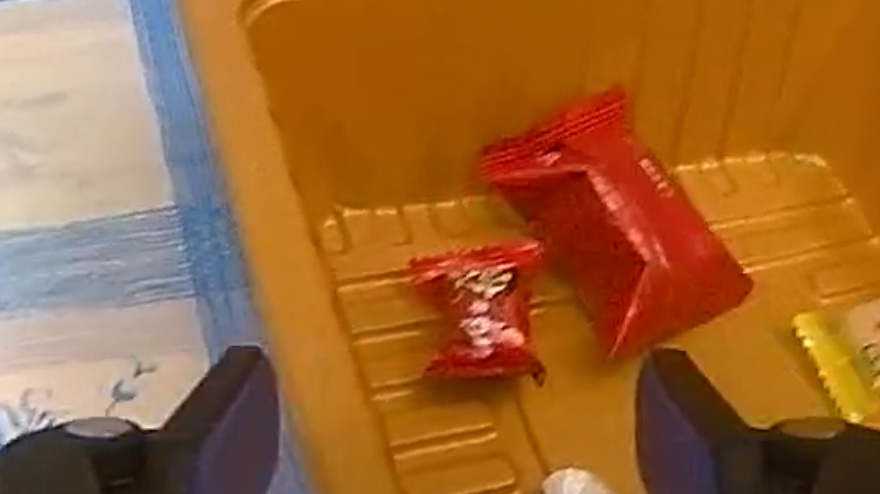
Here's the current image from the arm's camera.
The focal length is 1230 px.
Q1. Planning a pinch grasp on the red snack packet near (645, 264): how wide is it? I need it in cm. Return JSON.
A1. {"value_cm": 3.4}

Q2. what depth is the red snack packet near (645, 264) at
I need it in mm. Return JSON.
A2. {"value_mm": 279}

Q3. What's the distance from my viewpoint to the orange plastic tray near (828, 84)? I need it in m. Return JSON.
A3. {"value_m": 0.346}

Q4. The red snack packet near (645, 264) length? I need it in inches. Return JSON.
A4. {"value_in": 2.4}

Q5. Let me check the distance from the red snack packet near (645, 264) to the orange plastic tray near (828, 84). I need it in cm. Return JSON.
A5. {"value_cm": 10.1}

